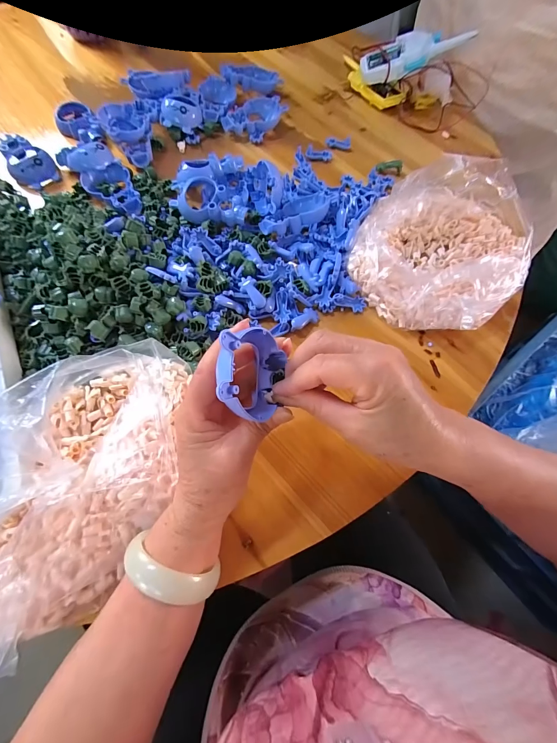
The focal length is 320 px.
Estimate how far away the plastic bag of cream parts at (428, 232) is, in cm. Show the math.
Edge pixels: (348, 252), (531, 251)
Actual size across the line of sight ≈ 21.3 cm
Size in pixels = √((531 − 348)² + (252 − 251)²) = 183 px
Distance from the camera = focal length × actual size ÷ size in pixels = 320 × 21.3 ÷ 183 = 37.2 cm
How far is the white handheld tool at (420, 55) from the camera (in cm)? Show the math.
Edge pixels: (365, 84), (475, 30)
Actual size across the line of sight ≈ 19.4 cm
Size in pixels = √((475 − 365)² + (84 − 30)²) = 123 px
Distance from the camera = focal length × actual size ÷ size in pixels = 320 × 19.4 ÷ 123 = 50.5 cm
